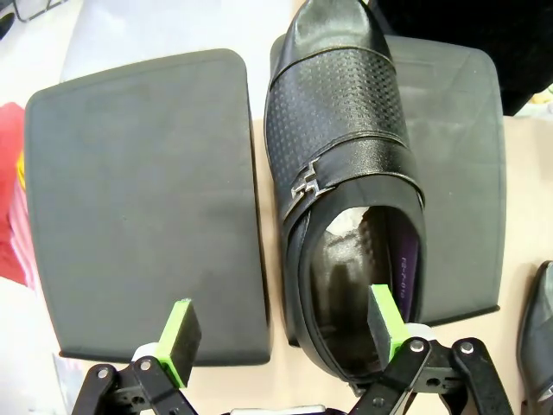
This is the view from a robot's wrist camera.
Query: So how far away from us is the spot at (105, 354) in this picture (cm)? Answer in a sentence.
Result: The distance between the lens and the spot at (105, 354) is 23.7cm.
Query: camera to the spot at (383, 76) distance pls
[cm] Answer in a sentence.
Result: From where the picture was taken, the spot at (383, 76) is about 17.8cm away.
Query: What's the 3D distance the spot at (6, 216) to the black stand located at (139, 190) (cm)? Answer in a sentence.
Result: A straight line from the spot at (6, 216) to the black stand located at (139, 190) would be 55.5cm long.
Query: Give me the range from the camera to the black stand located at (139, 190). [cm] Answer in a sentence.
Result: The z-distance from the camera to the black stand located at (139, 190) is 22.2cm.
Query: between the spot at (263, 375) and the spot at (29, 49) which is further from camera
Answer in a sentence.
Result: As for the spot at (263, 375) and the spot at (29, 49), the farther away is the spot at (29, 49).
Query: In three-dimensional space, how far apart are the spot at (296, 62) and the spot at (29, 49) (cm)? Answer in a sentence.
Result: The Euclidean distance from the spot at (296, 62) to the spot at (29, 49) measures 228.1cm.
